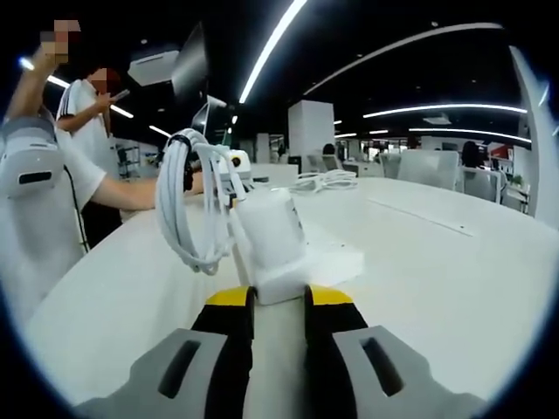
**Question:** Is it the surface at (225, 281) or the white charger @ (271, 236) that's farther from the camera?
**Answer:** the surface at (225, 281)

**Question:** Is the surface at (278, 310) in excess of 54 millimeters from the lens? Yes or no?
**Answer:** yes

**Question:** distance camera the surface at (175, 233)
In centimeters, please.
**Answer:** 9.1 centimeters

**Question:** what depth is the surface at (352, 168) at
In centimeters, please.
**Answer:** 311.5 centimeters

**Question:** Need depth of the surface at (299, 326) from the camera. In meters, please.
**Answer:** 0.106 meters

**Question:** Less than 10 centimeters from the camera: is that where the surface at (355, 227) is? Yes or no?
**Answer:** no

